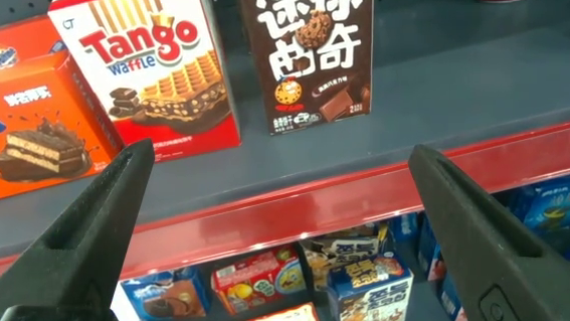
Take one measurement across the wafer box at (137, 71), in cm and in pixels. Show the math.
Real size ≈ 9.2 cm
Opposite edges: (90, 82), (221, 53)
Apparent size = √((221 - 90)² + (82 - 53)²) = 134 px
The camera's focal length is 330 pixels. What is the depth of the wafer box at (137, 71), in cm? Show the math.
Distance from the camera = focal length · real size / apparent size = 330 · 9.2 / 134 = 22.7 cm
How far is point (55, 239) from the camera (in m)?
0.080
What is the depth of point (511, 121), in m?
0.241
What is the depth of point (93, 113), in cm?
25.2
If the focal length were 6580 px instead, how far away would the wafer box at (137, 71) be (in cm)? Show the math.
Distance from the camera = focal length · real size / apparent size = 6580 · 9.2 / 134 = 451.8 cm
